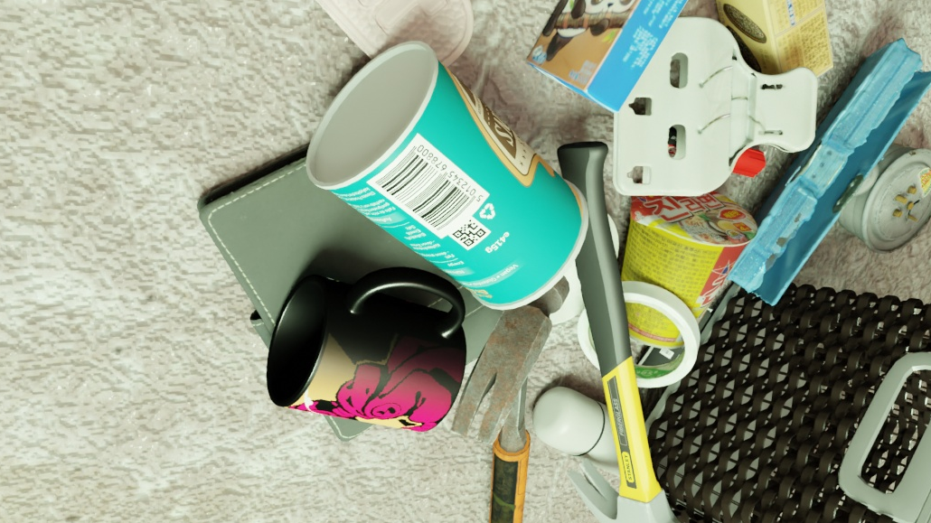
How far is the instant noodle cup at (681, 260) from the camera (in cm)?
66.2
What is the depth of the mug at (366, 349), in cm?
52.2
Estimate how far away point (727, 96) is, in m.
0.553
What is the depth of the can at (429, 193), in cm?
50.5
